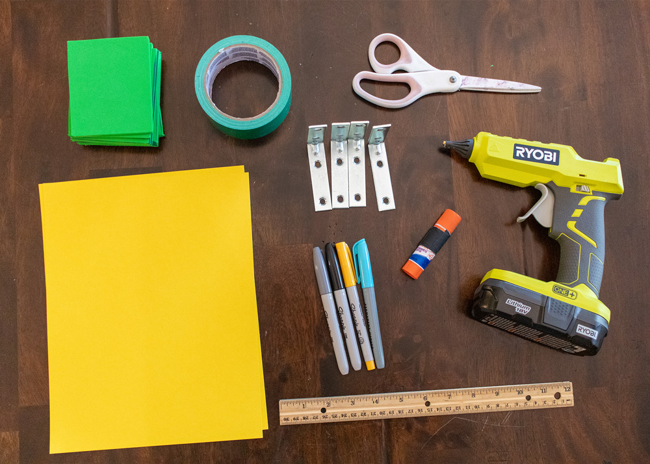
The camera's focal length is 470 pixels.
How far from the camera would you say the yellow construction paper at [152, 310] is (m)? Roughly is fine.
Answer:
0.48 m.
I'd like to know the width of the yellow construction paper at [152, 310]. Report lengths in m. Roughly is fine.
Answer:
0.21 m.
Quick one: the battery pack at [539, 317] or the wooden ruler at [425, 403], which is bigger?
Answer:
The wooden ruler.
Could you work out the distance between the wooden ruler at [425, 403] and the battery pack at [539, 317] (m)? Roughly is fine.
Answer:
0.14 m.
